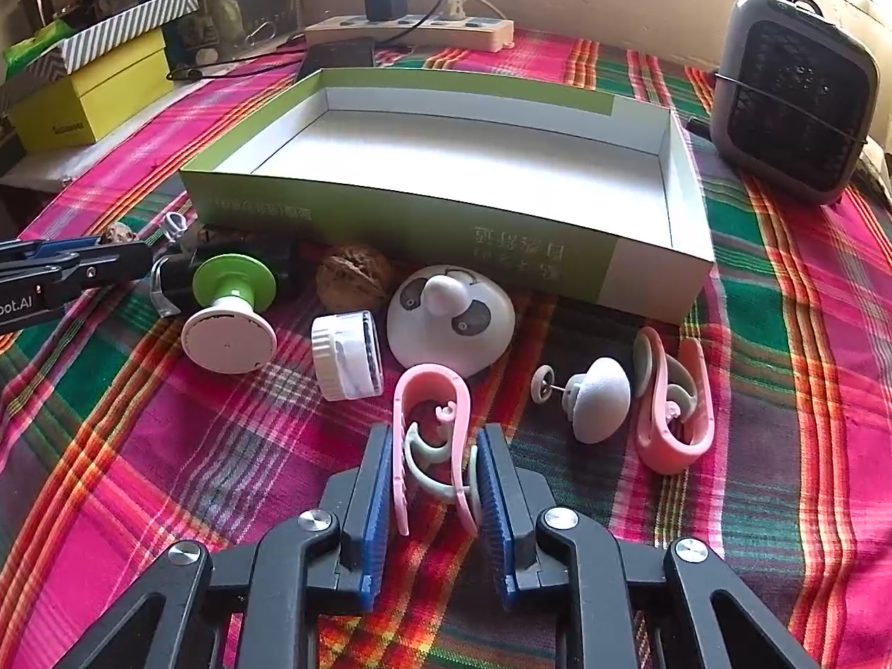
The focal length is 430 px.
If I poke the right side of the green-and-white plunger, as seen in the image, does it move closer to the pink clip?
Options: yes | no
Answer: no
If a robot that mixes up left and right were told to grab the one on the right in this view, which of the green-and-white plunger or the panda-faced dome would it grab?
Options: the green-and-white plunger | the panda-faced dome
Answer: the green-and-white plunger
